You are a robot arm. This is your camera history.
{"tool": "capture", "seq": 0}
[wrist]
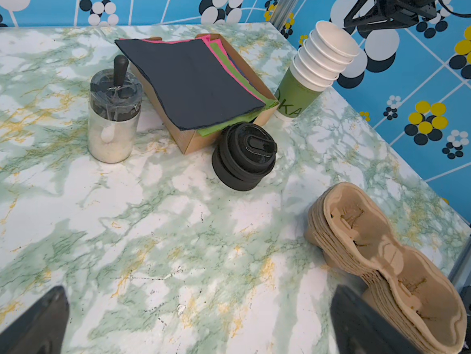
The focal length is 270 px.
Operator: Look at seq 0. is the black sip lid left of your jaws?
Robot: Nope.
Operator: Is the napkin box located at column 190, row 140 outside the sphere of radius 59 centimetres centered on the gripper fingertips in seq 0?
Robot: Nope.
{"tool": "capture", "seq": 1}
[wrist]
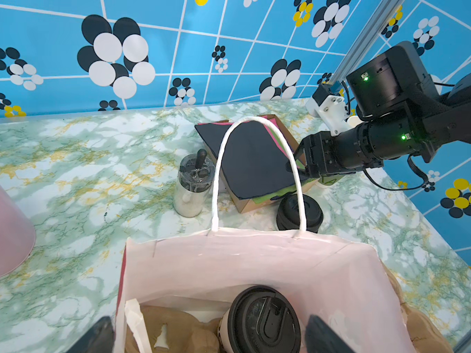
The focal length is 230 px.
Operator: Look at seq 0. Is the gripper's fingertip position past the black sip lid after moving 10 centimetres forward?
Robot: Nope.
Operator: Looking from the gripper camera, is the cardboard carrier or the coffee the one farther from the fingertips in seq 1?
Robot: The cardboard carrier.
